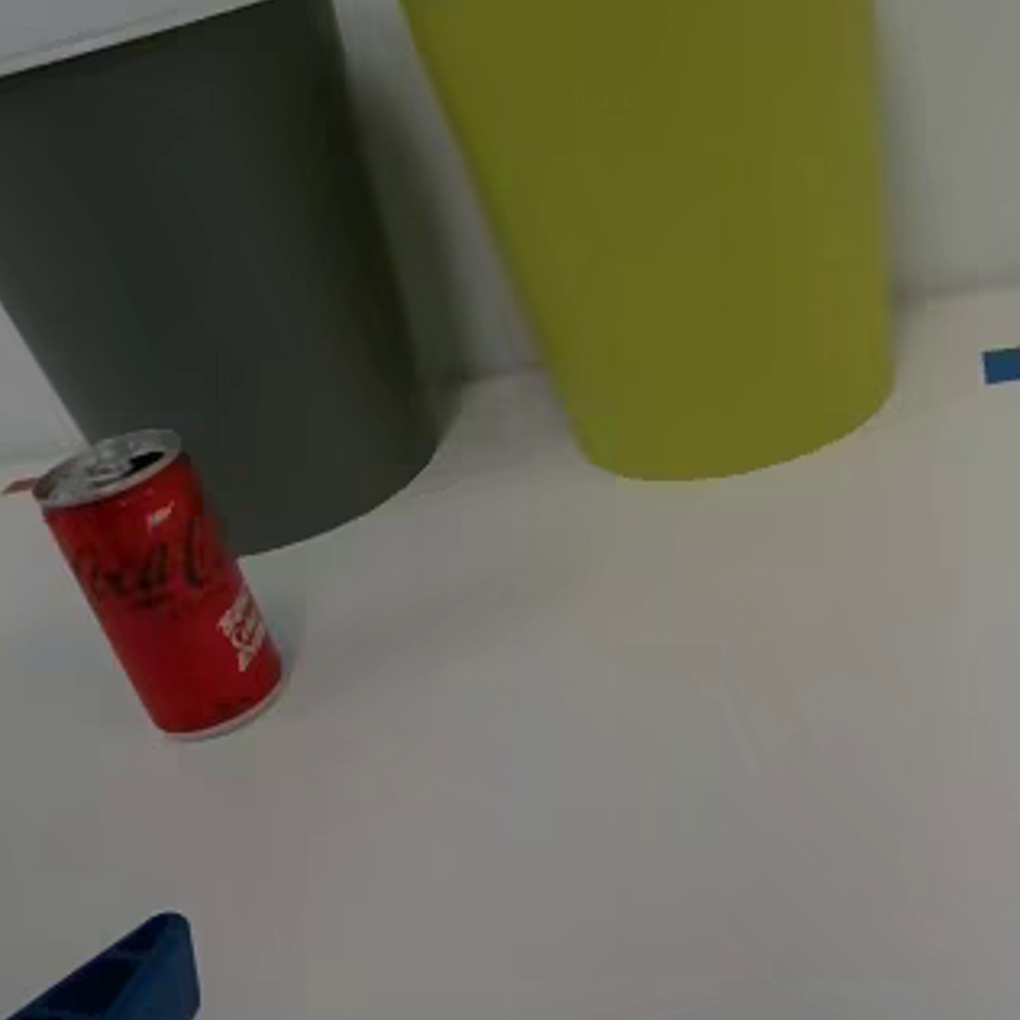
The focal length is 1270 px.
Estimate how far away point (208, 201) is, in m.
0.52
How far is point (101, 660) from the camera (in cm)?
54.3
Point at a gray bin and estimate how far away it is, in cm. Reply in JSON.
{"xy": [217, 234], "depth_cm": 52.4}
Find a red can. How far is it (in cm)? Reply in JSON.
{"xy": [137, 527], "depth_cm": 42.6}
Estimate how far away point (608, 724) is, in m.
0.42
